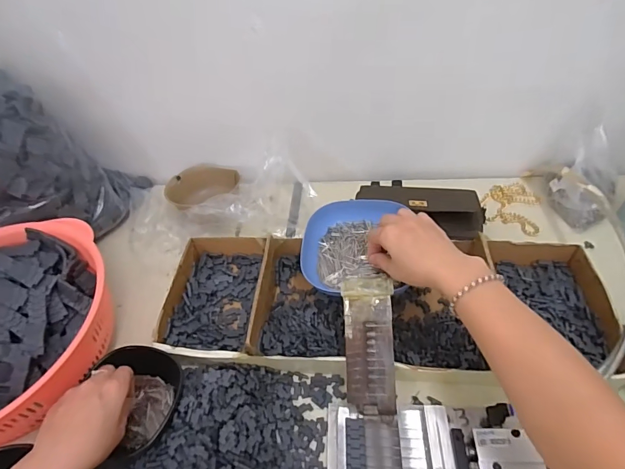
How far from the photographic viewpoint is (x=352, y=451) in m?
0.39

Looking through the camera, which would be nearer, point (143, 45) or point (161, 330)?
point (161, 330)

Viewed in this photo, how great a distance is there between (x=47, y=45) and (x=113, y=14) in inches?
4.83

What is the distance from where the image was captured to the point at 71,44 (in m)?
0.61

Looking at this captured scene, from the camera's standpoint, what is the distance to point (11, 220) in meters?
0.51

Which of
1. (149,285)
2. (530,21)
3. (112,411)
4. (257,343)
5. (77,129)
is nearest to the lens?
(112,411)

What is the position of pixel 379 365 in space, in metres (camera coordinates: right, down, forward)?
(0.068, 0.133, 0.412)

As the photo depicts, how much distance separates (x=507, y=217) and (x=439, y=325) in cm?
21.8

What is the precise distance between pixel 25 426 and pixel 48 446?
0.10 m

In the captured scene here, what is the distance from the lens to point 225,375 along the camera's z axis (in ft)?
1.43

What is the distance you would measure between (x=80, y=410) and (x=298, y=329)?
0.752 feet

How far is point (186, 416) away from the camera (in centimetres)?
40.4

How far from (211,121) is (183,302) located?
1.398 ft

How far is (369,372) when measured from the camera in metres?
0.41

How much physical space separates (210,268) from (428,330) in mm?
301

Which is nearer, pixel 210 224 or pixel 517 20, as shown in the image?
pixel 210 224

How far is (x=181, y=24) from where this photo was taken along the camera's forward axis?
0.73m

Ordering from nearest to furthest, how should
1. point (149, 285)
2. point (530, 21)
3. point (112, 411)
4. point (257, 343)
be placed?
point (112, 411) → point (257, 343) → point (149, 285) → point (530, 21)

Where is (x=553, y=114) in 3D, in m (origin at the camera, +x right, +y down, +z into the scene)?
(0.420, -0.210, 0.704)

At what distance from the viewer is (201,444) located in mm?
383

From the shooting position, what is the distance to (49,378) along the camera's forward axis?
369 millimetres

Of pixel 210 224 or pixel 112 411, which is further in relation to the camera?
pixel 210 224

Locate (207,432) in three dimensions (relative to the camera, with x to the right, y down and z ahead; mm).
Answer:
(-102, 192, 392)
